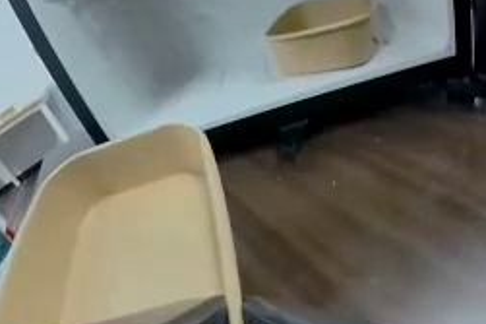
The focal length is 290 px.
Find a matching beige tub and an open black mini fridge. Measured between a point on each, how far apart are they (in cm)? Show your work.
Matching beige tub: at (322, 30), depth: about 25.1 cm
Open black mini fridge: at (148, 26), depth: about 43.4 cm
Offset in the image plane: about 24.2 cm
Depth offset = 43.4 - 25.1 = 18.3 cm
Straight-line distance = sqrt(offset in the image plane^2 + depth offset^2) = sqrt(24.2^2 + 18.3^2) = 30.3 cm
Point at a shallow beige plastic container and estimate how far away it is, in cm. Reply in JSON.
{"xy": [111, 249], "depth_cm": 16.7}
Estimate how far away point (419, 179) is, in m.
0.213
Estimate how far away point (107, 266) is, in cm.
15.9
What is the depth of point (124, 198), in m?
0.192
